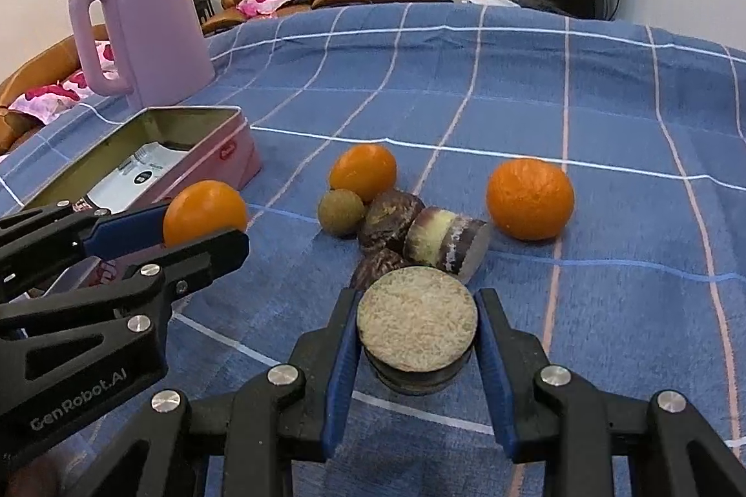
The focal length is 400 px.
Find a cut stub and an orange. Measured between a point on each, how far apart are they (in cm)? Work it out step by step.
Cut stub: at (444, 240), depth ≈ 17.1 cm
Orange: at (530, 199), depth ≈ 18.9 cm
Gap in the image plane ≈ 4.7 cm
Depth gap = 18.9 − 17.1 = 1.8 cm
Distance = √(gap in the image plane² + depth gap²) = √(4.7² + 1.8²) = 5.0 cm
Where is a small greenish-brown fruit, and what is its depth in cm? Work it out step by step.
Pixel: (340, 210)
Opposite edges: (329, 233), (350, 191)
Size in the image = √((350 − 329)² + (233 − 191)²) = 47 px
Actual size ≈ 2.6 cm
Depth = focal length × actual size / size in the image = 400 × 2.6 / 47 = 22.1 cm
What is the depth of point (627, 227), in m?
0.199
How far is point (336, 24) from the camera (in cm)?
43.7
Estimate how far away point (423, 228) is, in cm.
17.7
